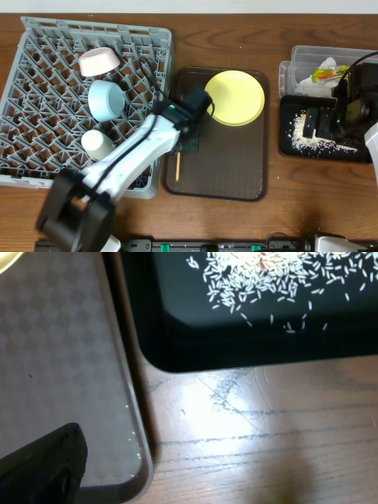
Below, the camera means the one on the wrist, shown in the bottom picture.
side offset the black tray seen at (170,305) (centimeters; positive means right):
-5.2
